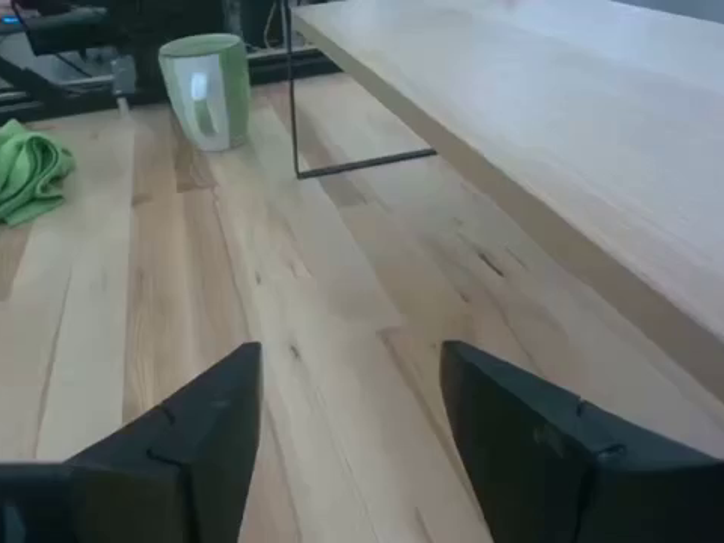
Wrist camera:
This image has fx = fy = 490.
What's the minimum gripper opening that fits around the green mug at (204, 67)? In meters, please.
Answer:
0.08 meters
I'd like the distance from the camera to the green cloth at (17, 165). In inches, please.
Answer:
18 inches
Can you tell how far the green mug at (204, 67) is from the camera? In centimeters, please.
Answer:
47 centimeters
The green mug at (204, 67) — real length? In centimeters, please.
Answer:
13 centimeters
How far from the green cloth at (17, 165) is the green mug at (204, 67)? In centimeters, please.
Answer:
20 centimeters
